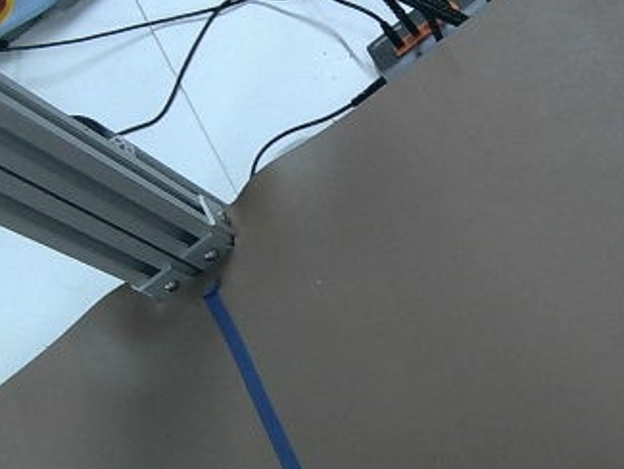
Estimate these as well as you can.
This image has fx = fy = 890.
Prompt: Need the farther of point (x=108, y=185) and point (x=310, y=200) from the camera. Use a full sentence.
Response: Measured from the camera, the farther of point (x=108, y=185) and point (x=310, y=200) is point (x=310, y=200).

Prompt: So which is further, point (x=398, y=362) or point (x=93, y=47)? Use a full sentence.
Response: Checking point (x=398, y=362) against point (x=93, y=47), the farther from the camera turns out to be point (x=93, y=47).

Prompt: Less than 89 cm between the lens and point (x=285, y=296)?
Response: yep

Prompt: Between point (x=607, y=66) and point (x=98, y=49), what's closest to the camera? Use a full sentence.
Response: When point (x=607, y=66) and point (x=98, y=49) are compared by distance to the camera, the closer is point (x=607, y=66).

